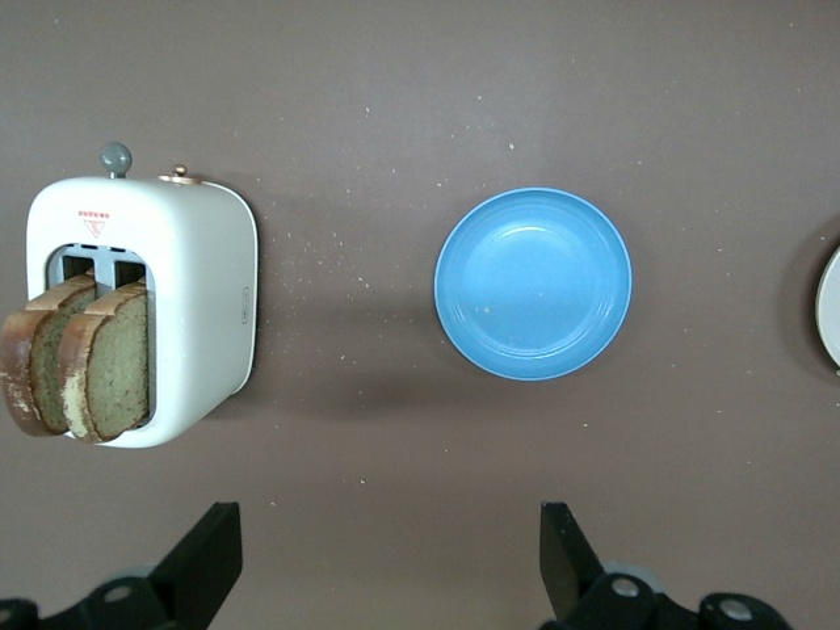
Fingertips: closer than 200 millimeters to the blue plate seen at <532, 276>? True or false?
Answer:
false
Checking alignment with the slice seen at <30, 337>: does the arm go left or right?
Answer:
Left, as far as I can tell.
How far ahead of the fingertips is the slice seen at <30, 337>, measured along the gripper's pointing direction (mm)?
Answer:
Close to 176 millimeters.
